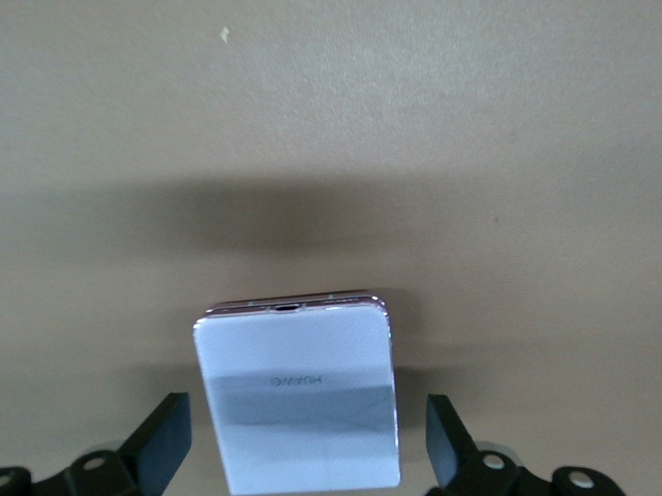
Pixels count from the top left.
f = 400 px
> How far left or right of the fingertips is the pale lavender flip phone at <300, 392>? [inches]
About 0.1 inches left, I think.
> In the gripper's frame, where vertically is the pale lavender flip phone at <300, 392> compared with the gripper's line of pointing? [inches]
Approximately 0.4 inches up.
